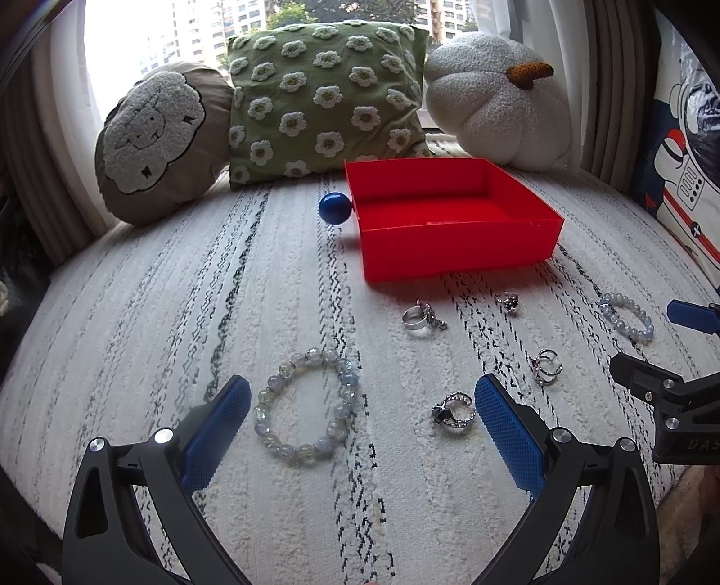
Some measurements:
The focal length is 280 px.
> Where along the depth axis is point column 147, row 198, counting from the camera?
About 37 cm.
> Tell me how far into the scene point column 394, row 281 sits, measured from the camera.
About 24 cm.
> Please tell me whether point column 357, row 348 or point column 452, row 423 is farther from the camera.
Point column 357, row 348.
